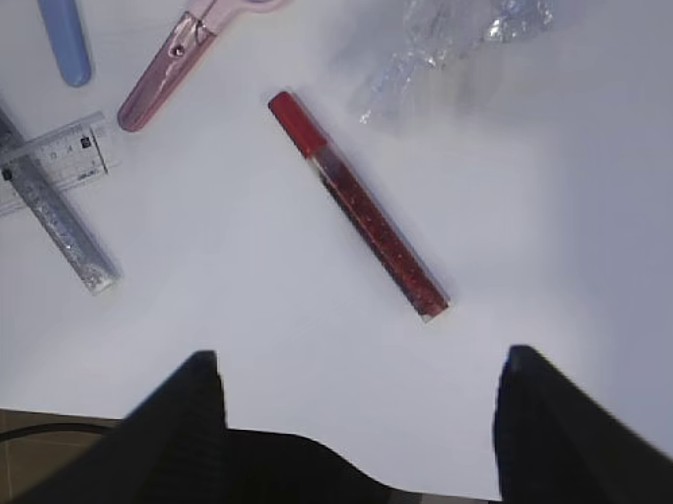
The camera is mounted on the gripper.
Question: What's the camera's distance to the spot at (343, 283)?
Answer: around 0.334 metres

Question: The spot at (8, 151): less than 0.15 metres from camera? Write 1 for yes and 0 for no.
Answer: 0

Question: Looking at this photo, what's the depth of the spot at (235, 18)?
Answer: around 0.325 metres

Question: Please determine how far apart the spot at (343, 283) and the spot at (618, 107) are.
Answer: around 0.153 metres

Question: From where this photo was taken, how far away is the spot at (672, 313)?
Answer: around 0.297 metres

